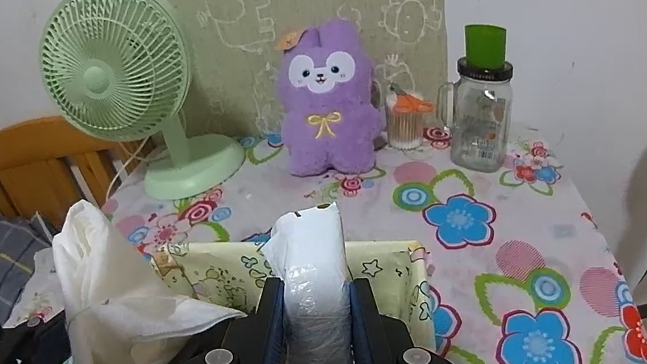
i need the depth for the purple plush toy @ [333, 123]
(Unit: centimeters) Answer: 45.2 cm
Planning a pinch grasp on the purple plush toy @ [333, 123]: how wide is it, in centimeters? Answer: 12.3 cm
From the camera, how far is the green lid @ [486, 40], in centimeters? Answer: 35.1 cm
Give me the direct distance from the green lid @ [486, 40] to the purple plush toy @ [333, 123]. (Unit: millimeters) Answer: 222 mm
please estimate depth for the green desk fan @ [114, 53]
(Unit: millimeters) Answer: 332 mm
